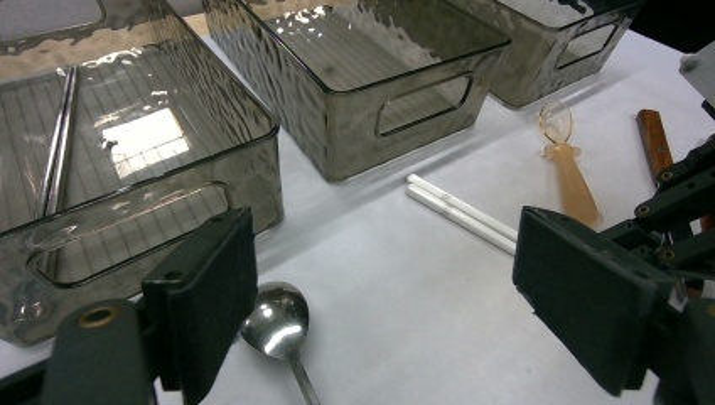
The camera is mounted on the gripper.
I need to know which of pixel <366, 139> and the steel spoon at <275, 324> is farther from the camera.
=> pixel <366, 139>
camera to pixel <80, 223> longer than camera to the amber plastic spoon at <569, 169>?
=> no
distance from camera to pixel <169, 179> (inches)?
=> about 6.2 inches
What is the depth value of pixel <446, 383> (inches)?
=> about 7.2 inches
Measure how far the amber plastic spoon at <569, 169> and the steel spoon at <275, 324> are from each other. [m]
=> about 0.236 metres
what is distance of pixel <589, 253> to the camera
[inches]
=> about 2.8 inches
